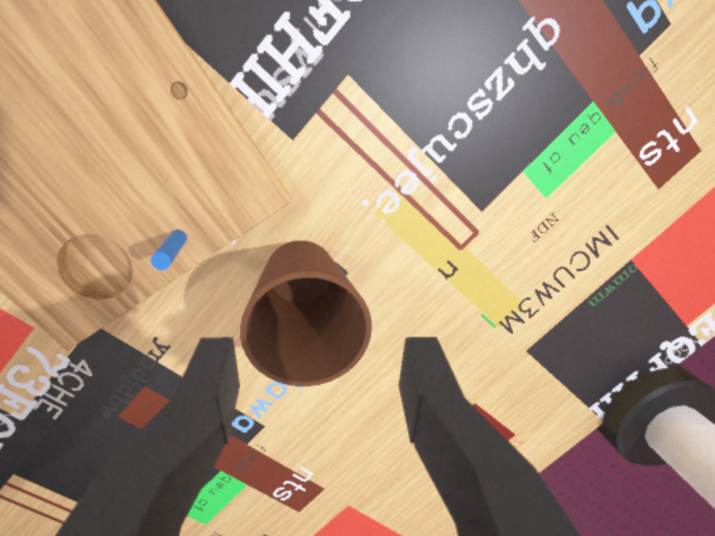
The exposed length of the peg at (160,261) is 0.040 metres.
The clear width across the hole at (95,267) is 0.043 metres.
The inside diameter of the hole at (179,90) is 0.009 metres.
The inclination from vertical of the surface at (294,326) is 8°.
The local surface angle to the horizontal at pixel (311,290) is 1°.
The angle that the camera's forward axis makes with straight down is 24°.
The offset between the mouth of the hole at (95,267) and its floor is 0.011 metres.
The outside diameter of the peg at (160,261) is 0.010 metres.
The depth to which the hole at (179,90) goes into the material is 0.005 metres.
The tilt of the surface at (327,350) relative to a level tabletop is 82°.
